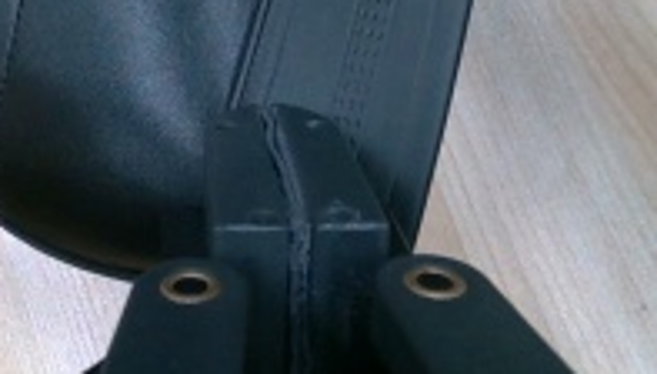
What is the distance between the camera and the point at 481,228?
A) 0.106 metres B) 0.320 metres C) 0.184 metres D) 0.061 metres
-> C
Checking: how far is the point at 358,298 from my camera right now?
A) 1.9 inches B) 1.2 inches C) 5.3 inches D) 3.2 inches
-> D
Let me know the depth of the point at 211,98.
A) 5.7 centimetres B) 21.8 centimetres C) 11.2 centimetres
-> C
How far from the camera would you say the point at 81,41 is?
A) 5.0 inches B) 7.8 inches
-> A
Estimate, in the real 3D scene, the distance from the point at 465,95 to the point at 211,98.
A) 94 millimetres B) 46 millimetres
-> A
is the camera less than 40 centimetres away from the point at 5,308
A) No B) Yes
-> B
